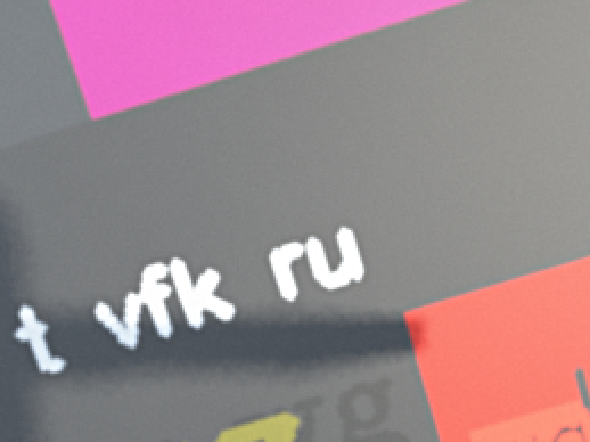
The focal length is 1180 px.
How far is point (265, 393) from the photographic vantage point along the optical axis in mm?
190

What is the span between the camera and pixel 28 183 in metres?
0.182

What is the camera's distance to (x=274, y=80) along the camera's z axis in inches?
7.07

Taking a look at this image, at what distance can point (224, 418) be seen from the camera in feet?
0.626
